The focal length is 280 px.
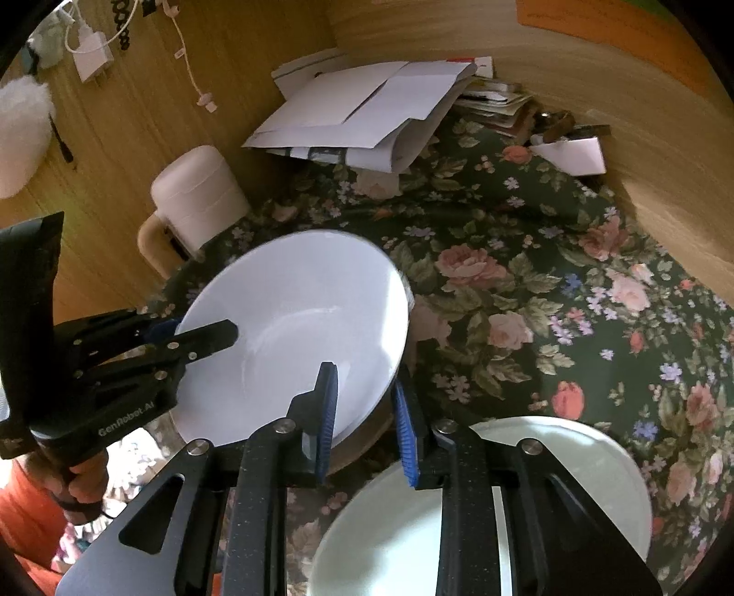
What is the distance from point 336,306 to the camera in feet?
0.581

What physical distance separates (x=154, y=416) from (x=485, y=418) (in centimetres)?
18.1

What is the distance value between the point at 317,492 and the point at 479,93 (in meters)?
0.315

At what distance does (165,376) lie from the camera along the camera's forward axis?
0.350 feet

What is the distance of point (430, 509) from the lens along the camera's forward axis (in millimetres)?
121

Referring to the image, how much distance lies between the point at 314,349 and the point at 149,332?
11.2 cm

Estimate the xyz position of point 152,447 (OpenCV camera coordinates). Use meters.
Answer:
(-0.205, 0.142, 0.199)

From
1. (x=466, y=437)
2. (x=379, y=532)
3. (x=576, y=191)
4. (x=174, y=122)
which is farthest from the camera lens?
(x=174, y=122)

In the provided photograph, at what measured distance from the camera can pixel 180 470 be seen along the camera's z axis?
0.055m

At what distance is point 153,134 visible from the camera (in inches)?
7.67

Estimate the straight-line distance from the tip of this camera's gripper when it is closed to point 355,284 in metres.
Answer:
0.060

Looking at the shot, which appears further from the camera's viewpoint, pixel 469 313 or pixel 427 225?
pixel 427 225

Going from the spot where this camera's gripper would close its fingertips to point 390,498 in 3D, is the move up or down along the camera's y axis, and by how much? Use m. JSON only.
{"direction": "down", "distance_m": 0.063}

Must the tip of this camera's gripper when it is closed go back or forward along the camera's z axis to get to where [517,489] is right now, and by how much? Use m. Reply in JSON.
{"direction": "back", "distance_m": 0.074}

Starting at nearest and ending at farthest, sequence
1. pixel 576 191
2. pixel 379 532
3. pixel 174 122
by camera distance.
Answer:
1. pixel 379 532
2. pixel 576 191
3. pixel 174 122

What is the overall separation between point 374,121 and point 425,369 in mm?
174

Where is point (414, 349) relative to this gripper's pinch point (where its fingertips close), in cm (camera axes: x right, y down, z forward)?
(3.8, -0.4, 6.8)

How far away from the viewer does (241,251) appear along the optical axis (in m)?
0.264

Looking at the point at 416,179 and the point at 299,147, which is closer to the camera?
the point at 299,147

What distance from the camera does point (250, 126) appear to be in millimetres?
266

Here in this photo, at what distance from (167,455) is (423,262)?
297 millimetres

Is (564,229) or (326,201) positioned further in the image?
(326,201)

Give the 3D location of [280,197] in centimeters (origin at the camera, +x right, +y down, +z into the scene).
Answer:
(-8.9, -12.1, 29.9)

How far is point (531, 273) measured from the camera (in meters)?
0.205

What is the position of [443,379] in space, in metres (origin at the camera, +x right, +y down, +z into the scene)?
(0.056, 0.050, 0.178)

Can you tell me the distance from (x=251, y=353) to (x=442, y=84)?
0.781ft

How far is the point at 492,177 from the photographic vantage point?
0.635ft
